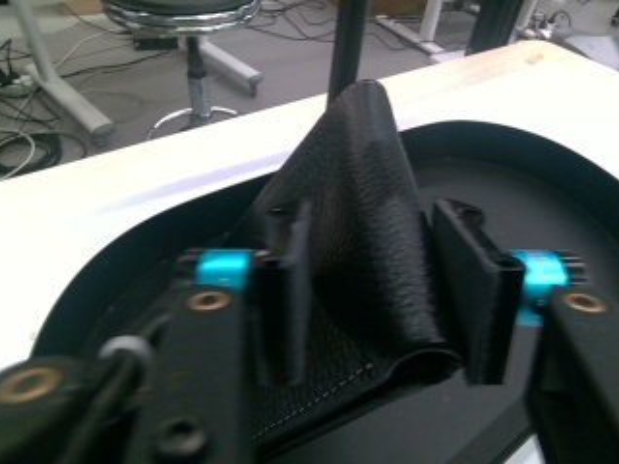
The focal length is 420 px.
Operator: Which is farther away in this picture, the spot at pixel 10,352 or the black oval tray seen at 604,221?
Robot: the black oval tray seen at 604,221
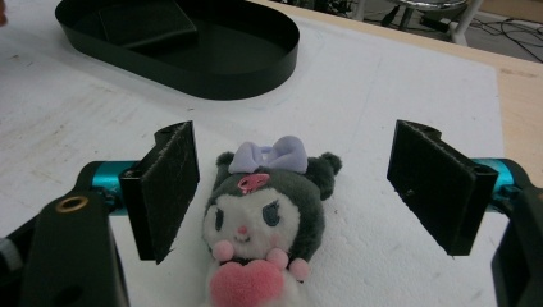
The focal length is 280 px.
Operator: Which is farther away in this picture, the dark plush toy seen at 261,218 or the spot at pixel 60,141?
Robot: the spot at pixel 60,141
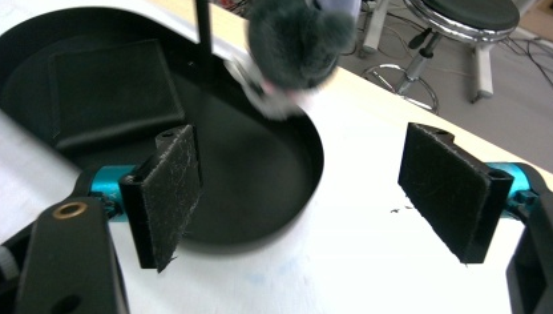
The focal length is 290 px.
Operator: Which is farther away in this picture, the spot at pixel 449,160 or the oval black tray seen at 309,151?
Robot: the oval black tray seen at 309,151
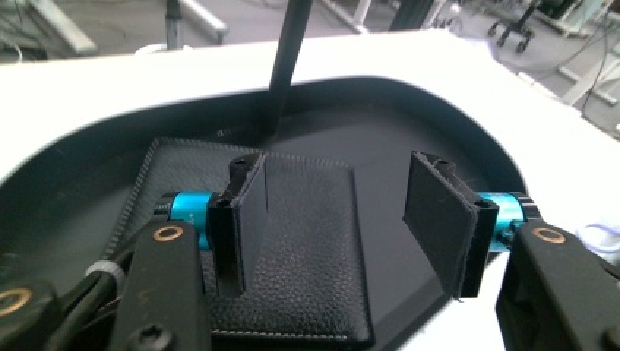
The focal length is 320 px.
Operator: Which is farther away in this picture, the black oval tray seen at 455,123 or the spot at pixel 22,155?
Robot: the black oval tray seen at 455,123
